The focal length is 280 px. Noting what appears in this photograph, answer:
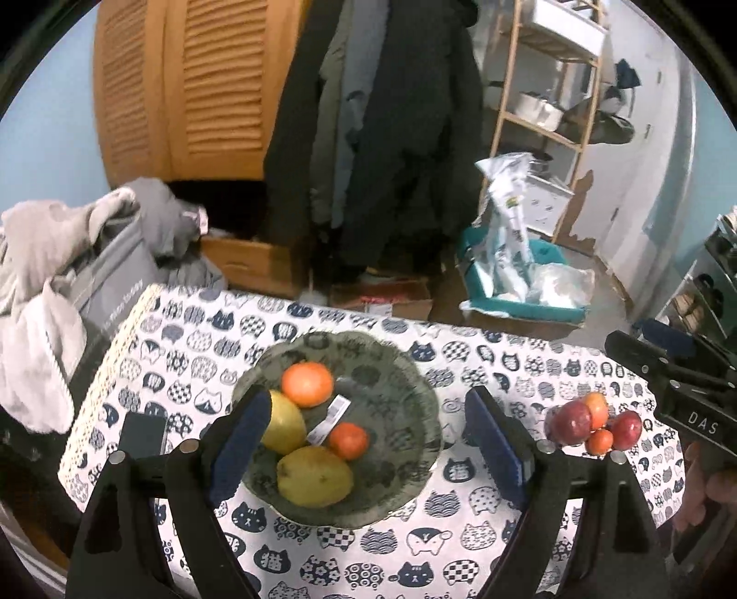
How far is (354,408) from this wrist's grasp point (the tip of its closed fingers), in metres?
0.240

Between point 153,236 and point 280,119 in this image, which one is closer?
point 280,119

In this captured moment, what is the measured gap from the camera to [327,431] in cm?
32.5

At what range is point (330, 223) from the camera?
599 mm

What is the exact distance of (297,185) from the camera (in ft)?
1.777

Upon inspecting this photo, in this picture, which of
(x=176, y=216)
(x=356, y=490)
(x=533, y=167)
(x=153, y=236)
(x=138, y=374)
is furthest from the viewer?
(x=533, y=167)

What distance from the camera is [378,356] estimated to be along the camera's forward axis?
0.378 m

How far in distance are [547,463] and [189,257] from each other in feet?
3.026

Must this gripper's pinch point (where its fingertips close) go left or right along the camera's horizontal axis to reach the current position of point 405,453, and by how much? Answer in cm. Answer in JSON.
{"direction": "right", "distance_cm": 4.8}

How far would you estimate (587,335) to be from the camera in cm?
101.7

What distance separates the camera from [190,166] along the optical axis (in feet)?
1.956

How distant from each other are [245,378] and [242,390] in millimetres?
17

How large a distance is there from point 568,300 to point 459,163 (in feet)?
1.404

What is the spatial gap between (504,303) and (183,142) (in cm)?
89.7

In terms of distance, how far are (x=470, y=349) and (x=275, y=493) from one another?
12.81 inches

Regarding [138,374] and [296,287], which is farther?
[296,287]

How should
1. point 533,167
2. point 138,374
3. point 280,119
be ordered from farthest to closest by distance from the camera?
point 533,167 > point 280,119 > point 138,374

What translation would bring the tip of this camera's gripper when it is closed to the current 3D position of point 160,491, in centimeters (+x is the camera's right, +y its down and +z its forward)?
(-5.8, 1.6, -7.9)

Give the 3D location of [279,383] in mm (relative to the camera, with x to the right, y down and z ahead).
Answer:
(-117, 97, 358)

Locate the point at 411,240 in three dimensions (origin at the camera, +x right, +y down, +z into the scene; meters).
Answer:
(0.109, -0.173, 0.672)

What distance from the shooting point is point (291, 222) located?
0.595 meters

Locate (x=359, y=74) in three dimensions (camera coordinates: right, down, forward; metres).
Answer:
(-0.013, -0.424, 0.376)

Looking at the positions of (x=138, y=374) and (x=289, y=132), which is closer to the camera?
(x=138, y=374)

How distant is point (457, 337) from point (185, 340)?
0.414m

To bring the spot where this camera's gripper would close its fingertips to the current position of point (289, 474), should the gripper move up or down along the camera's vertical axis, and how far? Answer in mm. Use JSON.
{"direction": "down", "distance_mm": 122}

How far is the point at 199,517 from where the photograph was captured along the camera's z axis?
41 mm

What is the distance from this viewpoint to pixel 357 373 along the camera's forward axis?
1.257 feet
